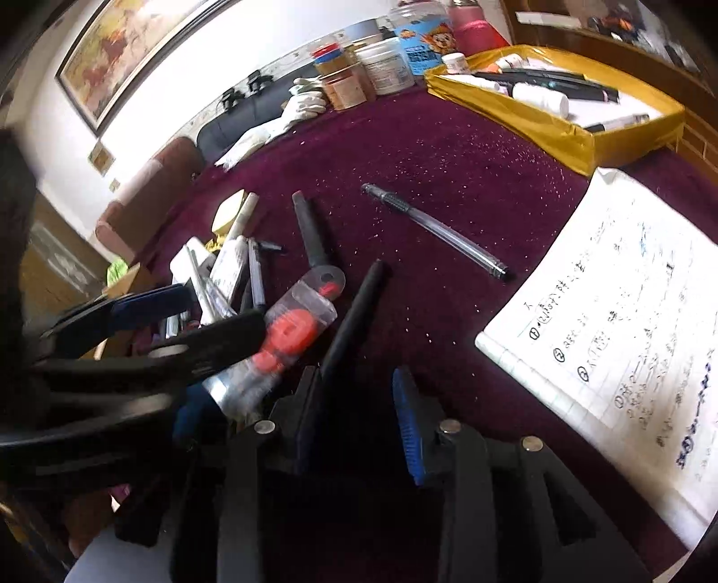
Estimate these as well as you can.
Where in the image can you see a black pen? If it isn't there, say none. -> [354, 314]
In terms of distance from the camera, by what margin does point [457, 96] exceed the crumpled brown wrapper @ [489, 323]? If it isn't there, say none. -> none
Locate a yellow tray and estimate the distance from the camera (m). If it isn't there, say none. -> [560, 130], 0.137 metres
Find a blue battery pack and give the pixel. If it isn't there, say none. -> none
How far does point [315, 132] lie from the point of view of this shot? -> Approximately 0.400 metres.
